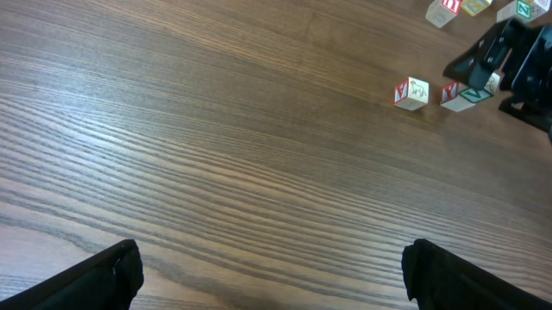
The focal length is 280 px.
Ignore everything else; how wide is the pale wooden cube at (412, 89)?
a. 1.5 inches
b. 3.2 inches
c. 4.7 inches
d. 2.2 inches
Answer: a
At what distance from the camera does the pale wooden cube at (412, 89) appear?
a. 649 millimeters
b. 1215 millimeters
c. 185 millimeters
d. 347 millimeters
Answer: d
